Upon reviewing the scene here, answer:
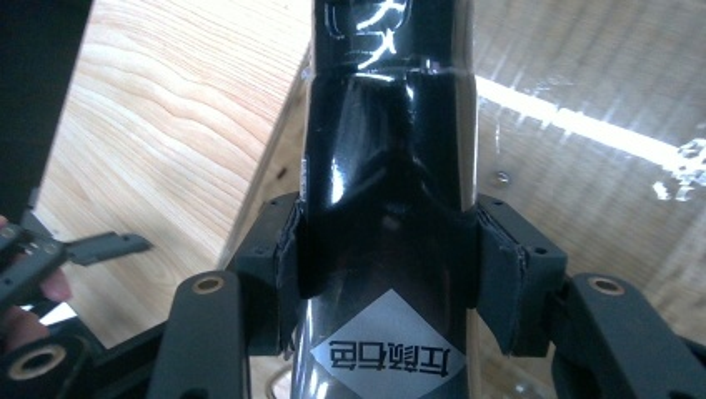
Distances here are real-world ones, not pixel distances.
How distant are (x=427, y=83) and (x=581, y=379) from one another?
0.063 metres

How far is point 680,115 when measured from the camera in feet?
0.481

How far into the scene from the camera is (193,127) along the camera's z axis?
0.250 metres

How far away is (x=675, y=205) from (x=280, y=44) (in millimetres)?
213

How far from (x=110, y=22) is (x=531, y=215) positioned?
32.7 cm

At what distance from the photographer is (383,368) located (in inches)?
3.12

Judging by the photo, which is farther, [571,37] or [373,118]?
[571,37]

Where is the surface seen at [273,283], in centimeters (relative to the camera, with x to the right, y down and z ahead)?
(-1.5, 1.6, 7.0)

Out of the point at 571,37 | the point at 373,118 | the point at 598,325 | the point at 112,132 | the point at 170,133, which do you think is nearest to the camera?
the point at 598,325

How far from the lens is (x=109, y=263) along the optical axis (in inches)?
11.60

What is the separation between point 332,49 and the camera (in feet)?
0.261

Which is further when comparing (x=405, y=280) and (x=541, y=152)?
(x=541, y=152)

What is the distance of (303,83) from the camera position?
0.214 metres

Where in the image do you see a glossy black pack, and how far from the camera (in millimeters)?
(387, 125), 77 millimeters

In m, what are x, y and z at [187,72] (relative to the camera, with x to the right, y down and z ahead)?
(-0.114, -0.088, 0.249)

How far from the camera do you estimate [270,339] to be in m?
0.073

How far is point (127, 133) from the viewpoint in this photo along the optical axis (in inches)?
10.92

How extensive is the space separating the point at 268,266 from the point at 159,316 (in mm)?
255
